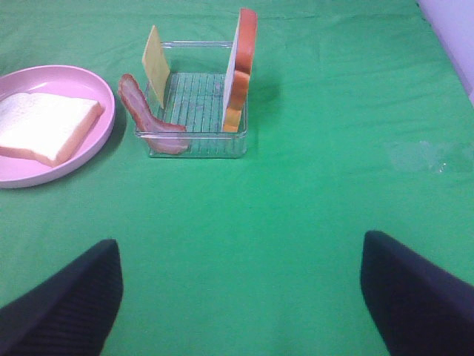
- the bread slice seen at [43, 126] lateral position vs fingertips: Left by 231 millimeters
- the bacon strip seen at [132, 96] lateral position vs fingertips: Left by 113 millimeters
- camera depth of the bread slice seen at [43, 126]: 459 millimeters
- the bacon strip seen at [132, 96] approach depth from fingertips: 327 millimeters
